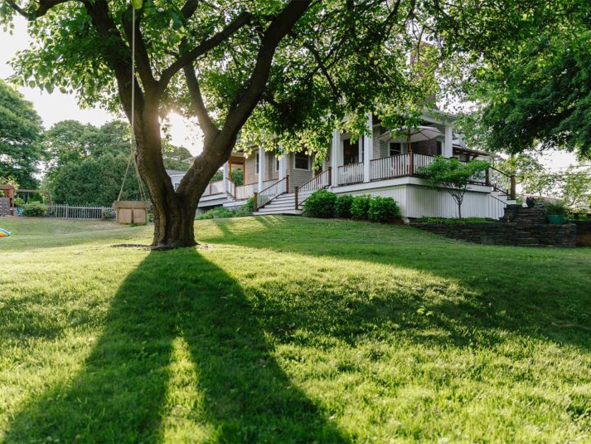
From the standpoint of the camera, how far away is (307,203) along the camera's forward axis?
18.0m

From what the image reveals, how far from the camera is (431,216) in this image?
56.8 ft

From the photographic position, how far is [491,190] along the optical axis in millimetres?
20635

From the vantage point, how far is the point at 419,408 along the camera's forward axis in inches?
111

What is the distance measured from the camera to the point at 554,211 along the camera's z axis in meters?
16.0

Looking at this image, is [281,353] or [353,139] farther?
[353,139]

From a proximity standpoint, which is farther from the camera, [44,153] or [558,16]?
[44,153]

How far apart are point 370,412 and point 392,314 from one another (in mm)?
2256

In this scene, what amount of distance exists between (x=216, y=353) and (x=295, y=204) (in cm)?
1592

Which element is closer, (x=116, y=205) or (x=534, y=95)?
(x=116, y=205)

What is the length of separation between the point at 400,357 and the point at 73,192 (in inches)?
1335

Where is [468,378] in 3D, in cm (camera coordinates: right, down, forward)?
(141, 127, 342)

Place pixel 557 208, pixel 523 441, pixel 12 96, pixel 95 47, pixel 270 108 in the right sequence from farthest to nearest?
pixel 12 96
pixel 557 208
pixel 270 108
pixel 95 47
pixel 523 441

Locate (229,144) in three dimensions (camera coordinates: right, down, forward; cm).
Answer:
(-130, -151, 830)

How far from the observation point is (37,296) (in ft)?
15.8

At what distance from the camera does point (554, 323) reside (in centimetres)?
513

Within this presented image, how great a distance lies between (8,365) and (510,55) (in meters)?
9.47

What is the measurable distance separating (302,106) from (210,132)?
6.99 feet

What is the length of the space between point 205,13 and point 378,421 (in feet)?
33.0

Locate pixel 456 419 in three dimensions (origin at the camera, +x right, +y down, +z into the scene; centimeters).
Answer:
(103, 127, 269)

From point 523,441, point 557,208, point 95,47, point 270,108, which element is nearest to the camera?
point 523,441

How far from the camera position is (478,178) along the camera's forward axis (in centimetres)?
1756

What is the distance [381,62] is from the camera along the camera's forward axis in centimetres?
921
